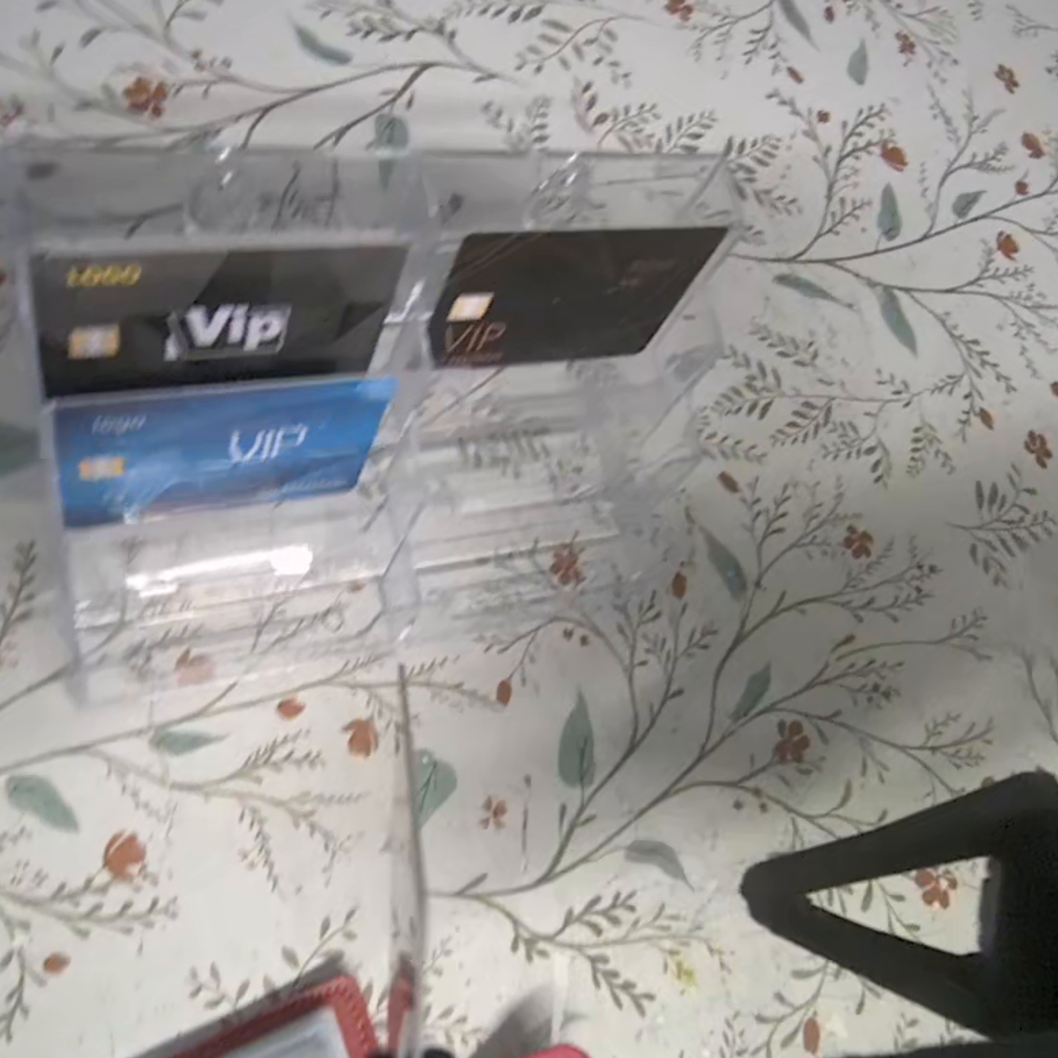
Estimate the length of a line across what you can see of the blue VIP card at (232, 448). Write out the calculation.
True span ≈ 8.4 cm
Opposite edges: (58, 466), (376, 434)
Span in pixels = √((376 - 58)² + (466 - 434)²) = 320 px
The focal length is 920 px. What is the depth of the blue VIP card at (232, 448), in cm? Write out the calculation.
Depth = focal length · true span / span in pixels = 920 · 8.4 / 320 = 24.1 cm
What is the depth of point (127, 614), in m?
0.28
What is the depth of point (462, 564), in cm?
31.7
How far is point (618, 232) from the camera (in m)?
0.25
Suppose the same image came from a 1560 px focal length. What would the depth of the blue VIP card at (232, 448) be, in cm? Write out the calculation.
Depth = focal length · true span / span in pixels = 1560 · 8.4 / 320 = 41.0 cm
